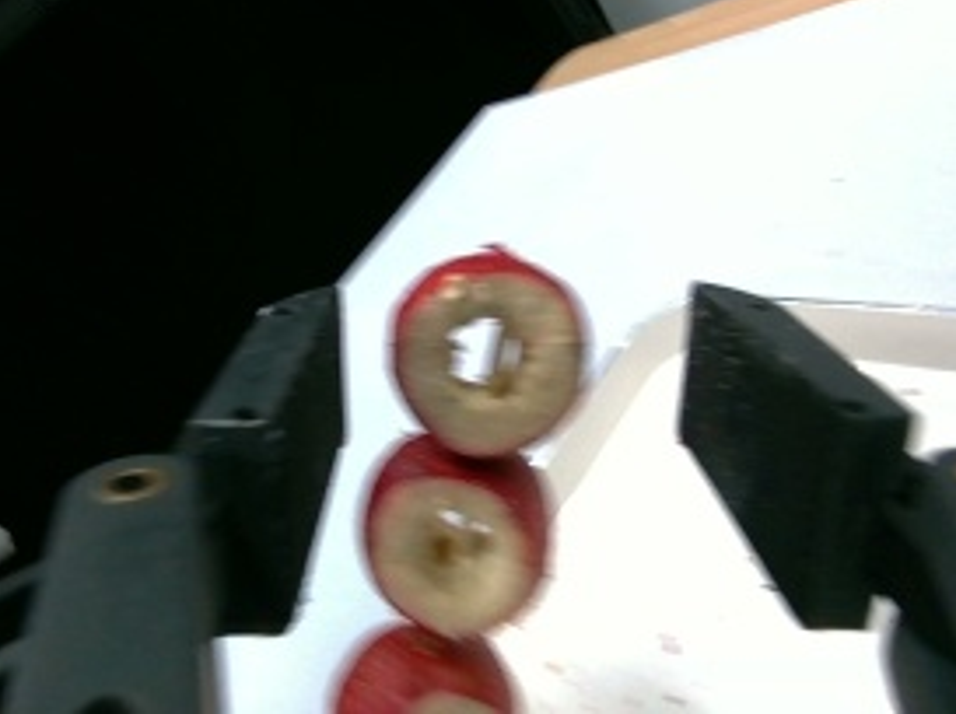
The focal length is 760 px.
To bring the fruit slice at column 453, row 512 over to the white tray at column 656, row 631, does the robot need to move it down or up in the image?
down

Is the fruit slice a place that the white tray at column 656, row 631 reaches by moving closer to the camera or farther from the camera?
closer

Would the fruit slice be narrow enough to fit between fingers spread 6 cm apart?
yes

Direction check: does moving the fruit slice to the white tray at column 656, row 631 mean going left or right in the image?
right

